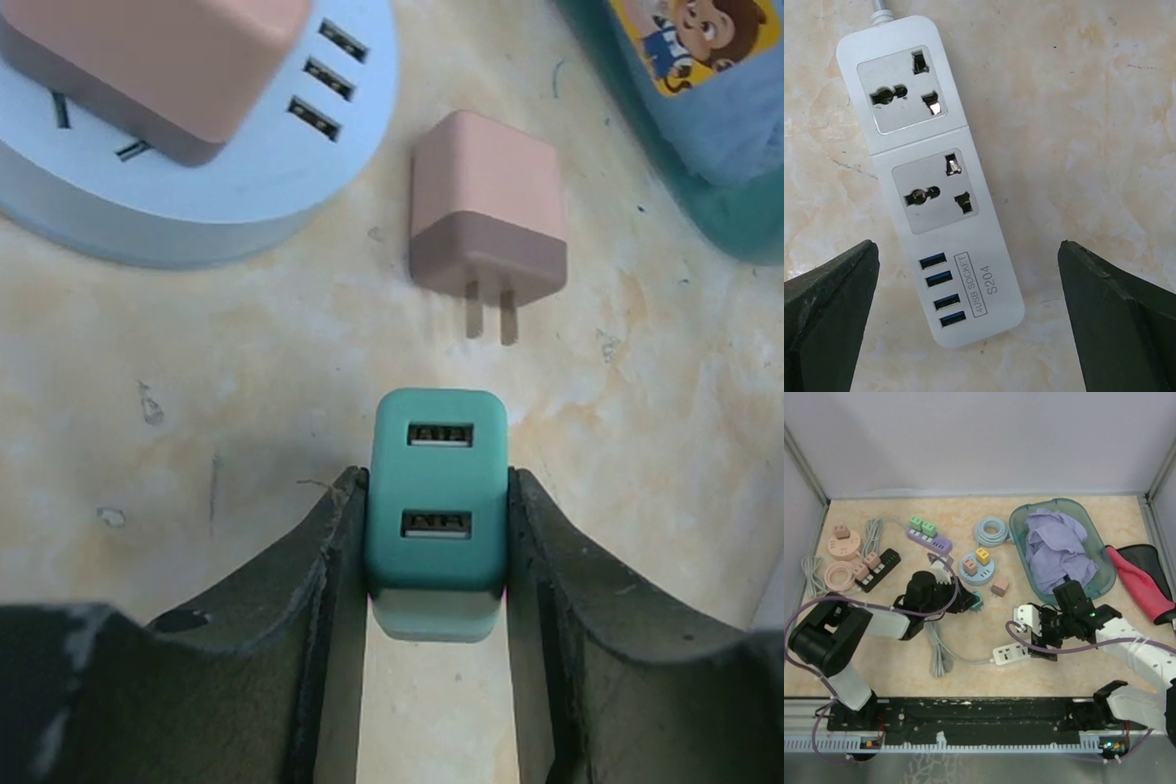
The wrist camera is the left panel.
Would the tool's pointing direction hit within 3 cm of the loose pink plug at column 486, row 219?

yes

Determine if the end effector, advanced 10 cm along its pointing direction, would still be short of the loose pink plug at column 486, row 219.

no

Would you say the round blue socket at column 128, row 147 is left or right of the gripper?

left

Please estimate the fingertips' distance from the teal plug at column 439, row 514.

2 cm

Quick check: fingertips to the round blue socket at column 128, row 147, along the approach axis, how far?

4 cm

